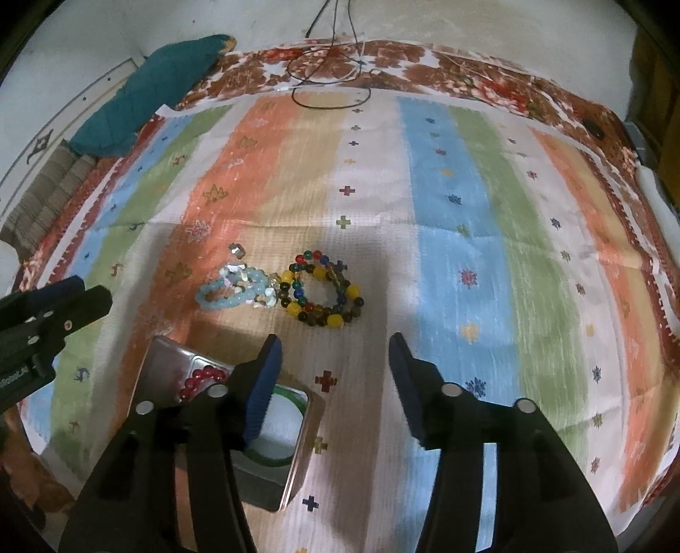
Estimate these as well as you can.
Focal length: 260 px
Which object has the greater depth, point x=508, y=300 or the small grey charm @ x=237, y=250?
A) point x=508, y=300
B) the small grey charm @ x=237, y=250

B

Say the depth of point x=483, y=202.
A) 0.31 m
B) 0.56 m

A

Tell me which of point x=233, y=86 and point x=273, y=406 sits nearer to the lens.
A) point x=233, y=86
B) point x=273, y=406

B

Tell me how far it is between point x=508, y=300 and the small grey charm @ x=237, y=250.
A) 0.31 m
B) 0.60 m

A

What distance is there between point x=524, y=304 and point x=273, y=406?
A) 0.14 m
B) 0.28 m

B

